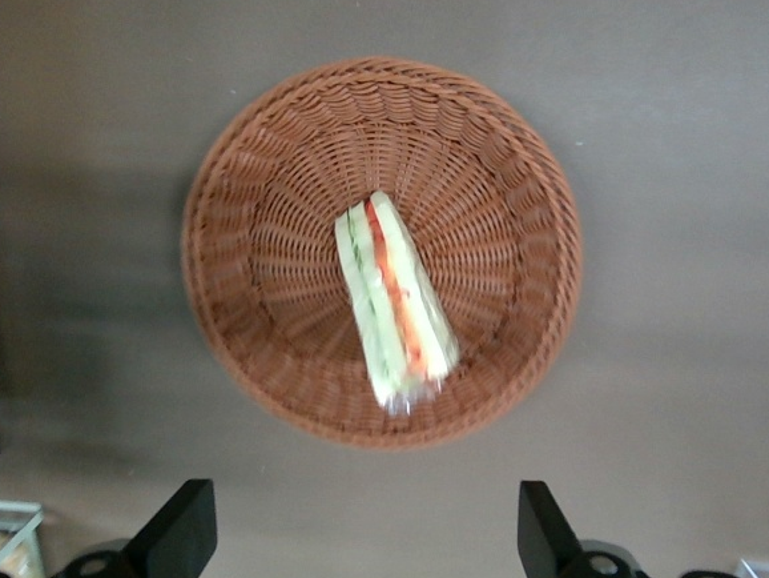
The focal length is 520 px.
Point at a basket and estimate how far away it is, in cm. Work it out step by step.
Pixel: (266, 169)
Edges: (242, 111), (524, 394)
Size in the image = √((524 − 242)² + (394 − 111)²) = 400 px
Real size ≈ 28.8 cm
Depth = focal length × real size / size in the image = 520 × 28.8 / 400 = 37.4 cm
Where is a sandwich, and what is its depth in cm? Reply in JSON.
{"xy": [393, 298], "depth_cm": 34.7}
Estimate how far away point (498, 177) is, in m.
0.391
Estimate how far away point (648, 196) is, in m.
0.405
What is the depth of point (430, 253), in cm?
40.9
